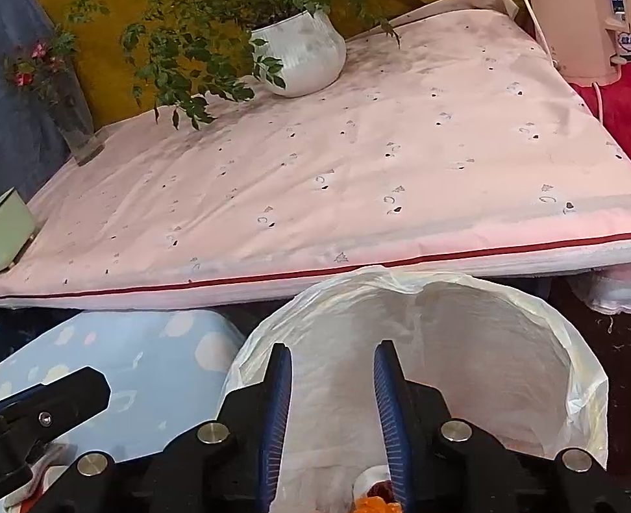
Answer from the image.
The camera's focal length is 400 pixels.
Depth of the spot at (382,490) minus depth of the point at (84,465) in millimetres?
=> 269 millimetres more distance.
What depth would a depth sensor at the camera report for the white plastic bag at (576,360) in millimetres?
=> Maybe 191 millimetres.
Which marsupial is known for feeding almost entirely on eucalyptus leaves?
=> The koala.
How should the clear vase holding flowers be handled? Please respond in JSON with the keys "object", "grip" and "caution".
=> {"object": "clear vase holding flowers", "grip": "Hold the body gently but securely and keep it upright.", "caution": "Avoid squeezing hard or tilting it, as it may break or spill."}
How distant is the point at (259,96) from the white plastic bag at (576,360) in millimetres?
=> 707 millimetres or so.
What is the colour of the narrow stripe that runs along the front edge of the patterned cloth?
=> The narrow stripe is red.
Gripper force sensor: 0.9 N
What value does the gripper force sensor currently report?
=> The gripper force sensor reports 0.9 N.
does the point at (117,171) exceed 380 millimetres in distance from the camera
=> Yes
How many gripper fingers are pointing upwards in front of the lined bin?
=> Two fingers.
